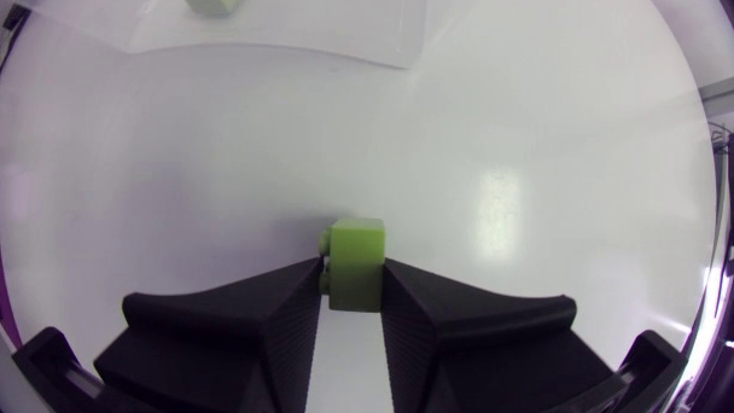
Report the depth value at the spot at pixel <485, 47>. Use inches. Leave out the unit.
5.9
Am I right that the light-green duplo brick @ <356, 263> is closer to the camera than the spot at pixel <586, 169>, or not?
yes
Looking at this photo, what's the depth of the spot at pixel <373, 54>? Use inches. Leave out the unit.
5.6
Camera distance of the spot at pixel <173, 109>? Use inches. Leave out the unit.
5.3
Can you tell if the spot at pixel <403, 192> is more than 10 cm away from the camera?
yes
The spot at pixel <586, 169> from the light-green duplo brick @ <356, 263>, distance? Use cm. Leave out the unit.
18.2
